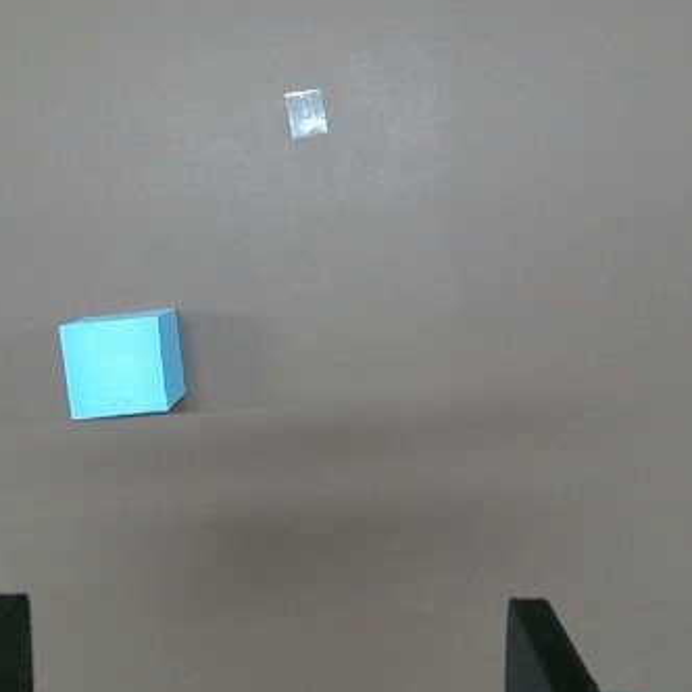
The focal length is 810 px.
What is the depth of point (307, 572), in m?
0.57
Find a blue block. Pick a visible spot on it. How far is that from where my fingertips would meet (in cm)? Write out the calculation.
Where the fingertips would meet: at (272, 614), depth ≈ 16.4 cm
Blue block: at (119, 357), depth ≈ 49.4 cm
Forward = object depth - fingertip depth = 49.4 - 16.4 = 33.0 cm
Right of the fingertips ≈ -11.4 cm
Down from the fingertips ≈ -3.3 cm
Total distance = √(forward² + right² + down²) = √(33.0² + (-11.4)² + (-3.3)²) = 35.1 cm
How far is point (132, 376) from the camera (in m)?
0.49
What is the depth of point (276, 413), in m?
0.56
